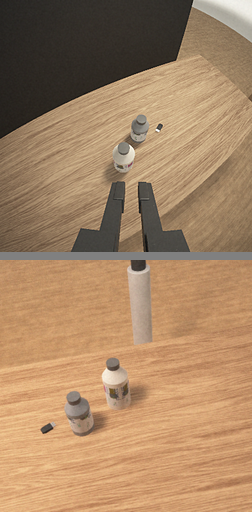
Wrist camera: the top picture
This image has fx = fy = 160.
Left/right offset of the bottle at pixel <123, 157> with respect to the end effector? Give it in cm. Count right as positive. -2.1
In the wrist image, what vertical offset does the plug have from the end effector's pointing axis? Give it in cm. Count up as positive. 1.8
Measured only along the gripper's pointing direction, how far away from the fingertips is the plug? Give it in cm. 40.9
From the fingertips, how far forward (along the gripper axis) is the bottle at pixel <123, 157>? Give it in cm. 22.8
